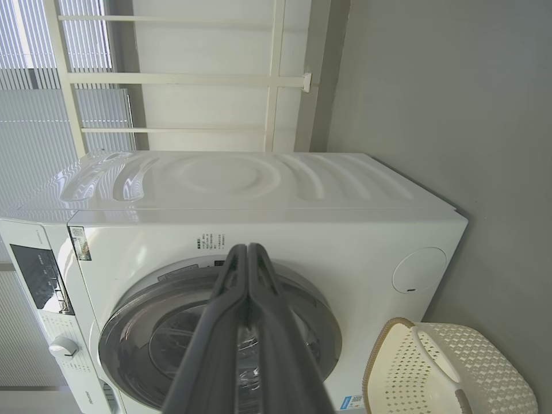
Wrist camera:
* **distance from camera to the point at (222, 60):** 1.028 metres
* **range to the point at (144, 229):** 0.380 metres
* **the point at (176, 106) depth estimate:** 1.053 metres
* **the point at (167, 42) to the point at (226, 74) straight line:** 0.236 metres
